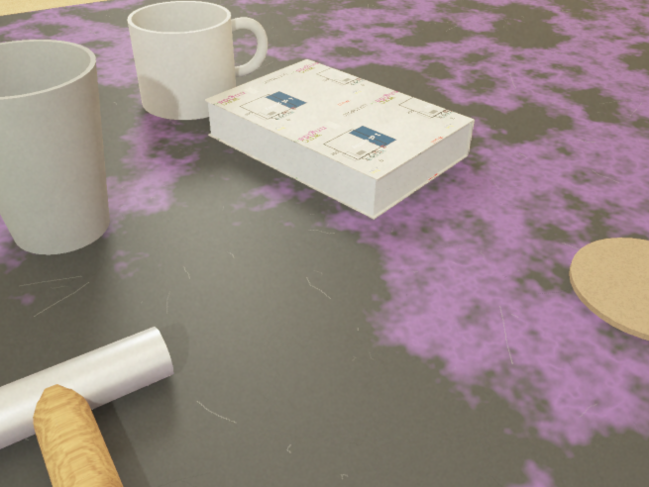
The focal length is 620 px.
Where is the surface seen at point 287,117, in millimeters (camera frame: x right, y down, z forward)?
(-29, -100, 494)

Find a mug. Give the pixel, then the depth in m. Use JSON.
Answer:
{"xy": [187, 55], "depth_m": 0.526}

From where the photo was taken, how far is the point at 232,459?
0.29 meters

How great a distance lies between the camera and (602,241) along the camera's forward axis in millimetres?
420

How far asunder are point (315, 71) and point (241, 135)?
0.11 meters

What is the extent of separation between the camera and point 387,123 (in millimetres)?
488

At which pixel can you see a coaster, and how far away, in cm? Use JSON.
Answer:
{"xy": [648, 290], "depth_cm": 38.1}

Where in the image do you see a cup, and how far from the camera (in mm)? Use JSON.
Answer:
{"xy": [32, 137], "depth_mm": 346}

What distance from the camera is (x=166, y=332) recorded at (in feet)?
1.16

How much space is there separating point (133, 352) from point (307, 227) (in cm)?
16.5

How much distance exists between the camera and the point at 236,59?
675 mm

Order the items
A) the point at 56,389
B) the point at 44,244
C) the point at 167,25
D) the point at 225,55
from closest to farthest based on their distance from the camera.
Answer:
the point at 56,389, the point at 44,244, the point at 225,55, the point at 167,25

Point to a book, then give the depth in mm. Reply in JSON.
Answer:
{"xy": [341, 134], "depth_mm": 473}

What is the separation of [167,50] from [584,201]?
1.160 feet

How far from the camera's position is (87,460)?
25.9 centimetres

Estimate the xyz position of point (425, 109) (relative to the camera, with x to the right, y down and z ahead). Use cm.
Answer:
(8.2, -10.9, 50.9)

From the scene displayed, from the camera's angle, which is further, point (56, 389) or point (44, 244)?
point (44, 244)

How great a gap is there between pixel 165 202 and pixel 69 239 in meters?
0.08

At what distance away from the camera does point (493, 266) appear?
1.322 feet

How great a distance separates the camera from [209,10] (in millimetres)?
580

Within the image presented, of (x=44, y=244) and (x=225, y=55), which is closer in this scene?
(x=44, y=244)
